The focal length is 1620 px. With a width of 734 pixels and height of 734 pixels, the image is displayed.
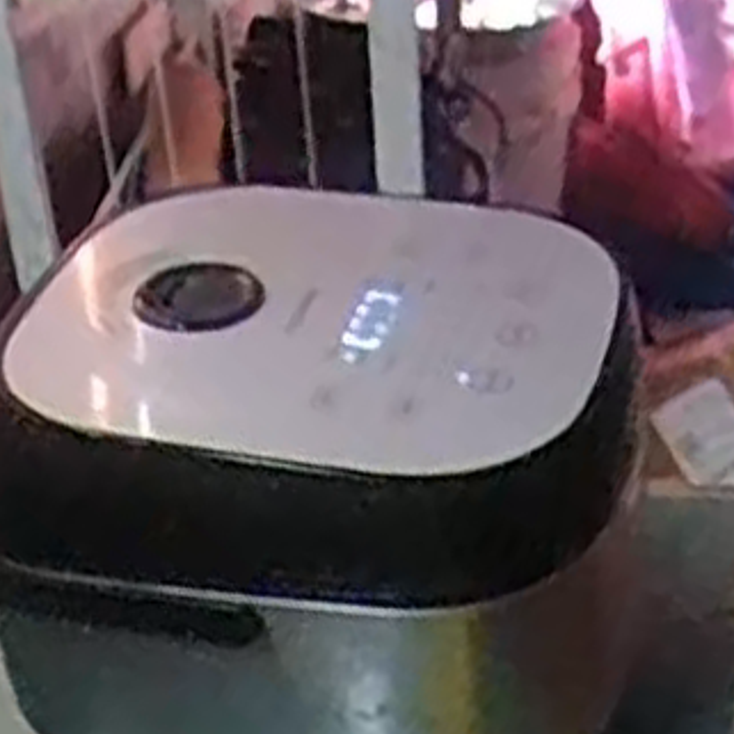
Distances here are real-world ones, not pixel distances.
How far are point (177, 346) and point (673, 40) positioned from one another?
166.0 centimetres

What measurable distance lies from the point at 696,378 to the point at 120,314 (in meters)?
0.991

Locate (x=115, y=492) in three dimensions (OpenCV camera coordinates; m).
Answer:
(-0.116, 0.058, 0.741)

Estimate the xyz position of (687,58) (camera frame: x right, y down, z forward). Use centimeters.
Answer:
(44.1, -42.4, 229.4)

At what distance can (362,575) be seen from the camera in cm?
72.4

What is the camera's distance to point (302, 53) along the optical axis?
114.4 centimetres

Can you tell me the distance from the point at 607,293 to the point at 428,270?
3.55 inches

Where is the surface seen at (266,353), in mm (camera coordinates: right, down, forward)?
(-48, -6, 774)

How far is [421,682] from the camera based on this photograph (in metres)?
0.741

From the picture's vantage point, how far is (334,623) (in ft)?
2.382

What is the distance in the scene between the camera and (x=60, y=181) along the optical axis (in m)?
1.198

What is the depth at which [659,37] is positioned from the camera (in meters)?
2.294

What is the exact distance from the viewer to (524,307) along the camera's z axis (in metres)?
0.787

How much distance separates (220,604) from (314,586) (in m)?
0.046

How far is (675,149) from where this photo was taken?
2.320 m

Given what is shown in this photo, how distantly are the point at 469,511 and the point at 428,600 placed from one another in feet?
0.183

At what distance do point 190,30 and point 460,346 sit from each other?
559mm

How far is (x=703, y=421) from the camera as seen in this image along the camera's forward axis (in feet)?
5.618

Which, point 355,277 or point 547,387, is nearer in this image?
point 547,387
